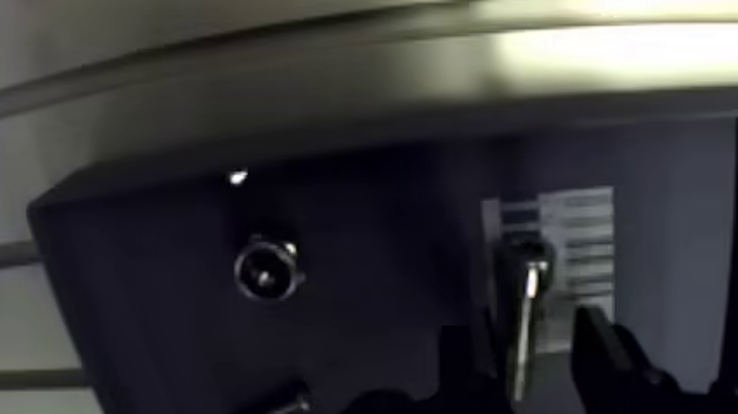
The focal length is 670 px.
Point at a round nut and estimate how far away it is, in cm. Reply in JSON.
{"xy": [269, 267], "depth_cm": 17.8}
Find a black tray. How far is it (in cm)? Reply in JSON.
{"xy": [120, 336], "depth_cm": 18.5}
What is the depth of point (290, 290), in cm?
17.5
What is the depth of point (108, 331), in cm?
18.0
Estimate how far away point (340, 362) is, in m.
0.198
